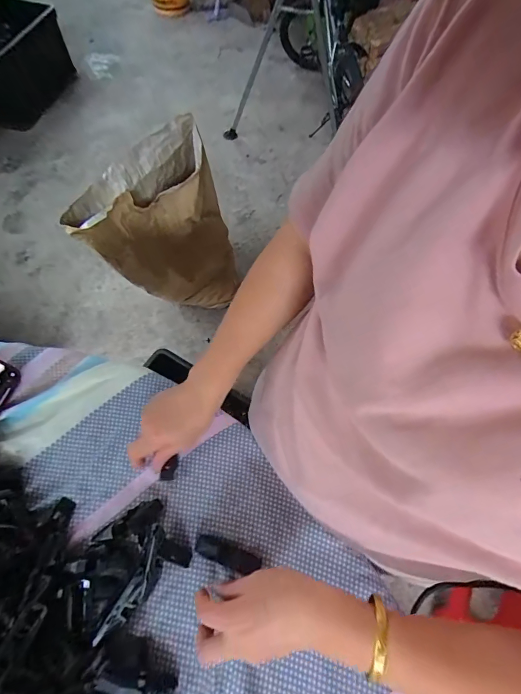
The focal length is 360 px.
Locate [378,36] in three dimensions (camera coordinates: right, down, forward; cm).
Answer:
(70.3, -184.9, 216.3)

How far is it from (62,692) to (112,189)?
1050 mm

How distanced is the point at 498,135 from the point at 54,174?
2.229 meters

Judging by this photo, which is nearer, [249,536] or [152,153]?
[249,536]

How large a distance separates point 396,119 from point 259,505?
401 millimetres

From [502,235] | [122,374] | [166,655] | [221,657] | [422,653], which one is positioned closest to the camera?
[502,235]

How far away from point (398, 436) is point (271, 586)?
0.208 meters

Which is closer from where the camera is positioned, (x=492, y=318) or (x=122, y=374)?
(x=492, y=318)

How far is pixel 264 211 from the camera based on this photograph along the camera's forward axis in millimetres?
1818

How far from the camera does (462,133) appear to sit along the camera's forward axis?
0.582 ft

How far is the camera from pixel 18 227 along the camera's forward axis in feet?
5.602

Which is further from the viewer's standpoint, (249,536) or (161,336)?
(161,336)

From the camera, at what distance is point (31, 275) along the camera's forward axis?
1532 millimetres

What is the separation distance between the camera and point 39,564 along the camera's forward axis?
0.370 metres

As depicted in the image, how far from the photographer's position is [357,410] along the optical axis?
23.2cm

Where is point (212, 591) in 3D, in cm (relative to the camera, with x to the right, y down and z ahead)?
(-4.7, 24.0, 35.5)

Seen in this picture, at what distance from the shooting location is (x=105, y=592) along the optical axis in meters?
0.375

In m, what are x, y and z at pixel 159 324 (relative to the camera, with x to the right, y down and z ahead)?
(-0.419, -0.095, 1.505)

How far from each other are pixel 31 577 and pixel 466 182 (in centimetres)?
48.6

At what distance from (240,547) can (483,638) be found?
0.764 feet

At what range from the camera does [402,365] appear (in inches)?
7.91

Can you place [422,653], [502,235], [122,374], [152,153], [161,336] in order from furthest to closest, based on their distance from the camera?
1. [161,336]
2. [152,153]
3. [122,374]
4. [422,653]
5. [502,235]

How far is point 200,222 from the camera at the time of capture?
4.142 ft
